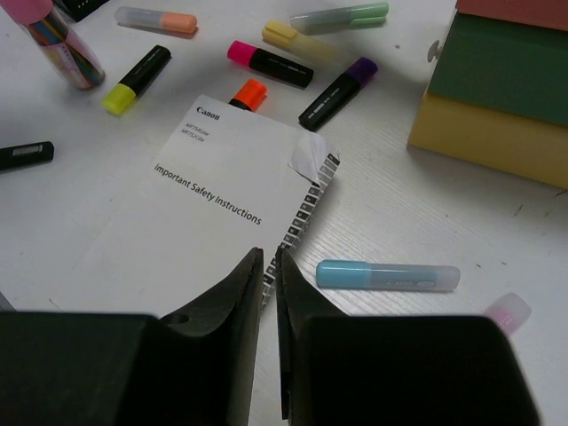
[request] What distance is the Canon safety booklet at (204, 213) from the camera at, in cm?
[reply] The z-distance from the camera to the Canon safety booklet at (204, 213) is 32.9 cm.
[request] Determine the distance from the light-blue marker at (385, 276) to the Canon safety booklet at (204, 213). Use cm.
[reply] The real-world distance between the light-blue marker at (385, 276) and the Canon safety booklet at (204, 213) is approximately 17.3 cm.
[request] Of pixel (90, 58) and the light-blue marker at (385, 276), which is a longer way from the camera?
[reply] Out of pixel (90, 58) and the light-blue marker at (385, 276), the one further from the camera is pixel (90, 58).
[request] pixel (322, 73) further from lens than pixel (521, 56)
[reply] yes
